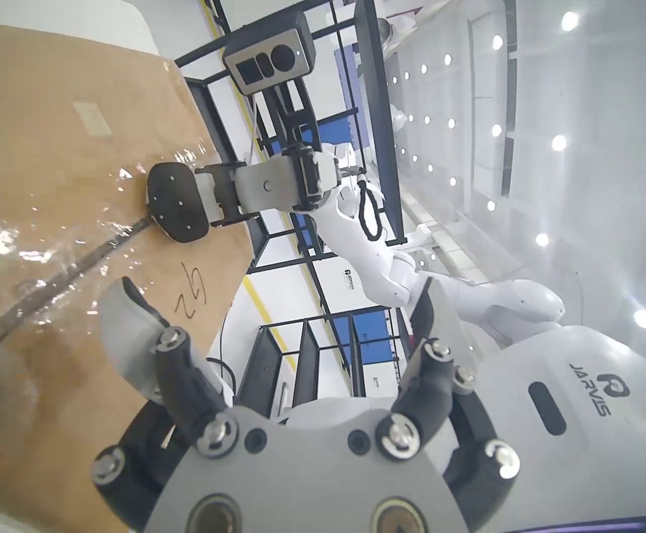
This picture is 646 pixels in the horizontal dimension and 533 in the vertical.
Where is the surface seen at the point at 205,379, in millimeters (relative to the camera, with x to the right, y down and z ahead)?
(-32, 33, 73)

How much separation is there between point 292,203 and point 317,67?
9.271ft

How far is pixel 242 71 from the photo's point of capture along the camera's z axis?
0.185m

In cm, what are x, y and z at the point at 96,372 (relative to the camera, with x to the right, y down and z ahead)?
(-11.2, 5.4, 12.0)

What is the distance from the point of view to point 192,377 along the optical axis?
0.068 metres

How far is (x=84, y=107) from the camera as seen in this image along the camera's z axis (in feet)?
0.438

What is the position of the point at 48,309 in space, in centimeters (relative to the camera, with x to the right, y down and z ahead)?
(-12.2, 1.8, 10.4)

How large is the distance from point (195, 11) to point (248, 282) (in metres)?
2.274

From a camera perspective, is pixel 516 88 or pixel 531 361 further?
pixel 516 88

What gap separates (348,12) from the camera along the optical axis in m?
2.150

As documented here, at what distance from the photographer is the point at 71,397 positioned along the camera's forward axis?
0.106 m

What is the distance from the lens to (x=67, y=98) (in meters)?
0.123

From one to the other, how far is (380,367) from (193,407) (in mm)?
4153

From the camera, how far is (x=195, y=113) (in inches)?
10.13

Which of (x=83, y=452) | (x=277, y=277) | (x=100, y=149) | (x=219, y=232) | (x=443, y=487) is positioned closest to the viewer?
(x=443, y=487)

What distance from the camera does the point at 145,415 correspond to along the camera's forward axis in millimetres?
72

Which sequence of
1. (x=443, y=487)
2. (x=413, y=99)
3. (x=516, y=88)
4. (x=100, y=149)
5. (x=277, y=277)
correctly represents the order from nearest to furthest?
(x=443, y=487) → (x=100, y=149) → (x=277, y=277) → (x=516, y=88) → (x=413, y=99)

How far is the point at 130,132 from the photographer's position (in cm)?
16.7

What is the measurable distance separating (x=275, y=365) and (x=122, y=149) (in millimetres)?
1930

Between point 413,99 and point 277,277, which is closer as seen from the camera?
point 277,277

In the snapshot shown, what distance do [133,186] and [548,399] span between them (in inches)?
19.75

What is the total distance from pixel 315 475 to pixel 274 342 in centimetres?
201.1
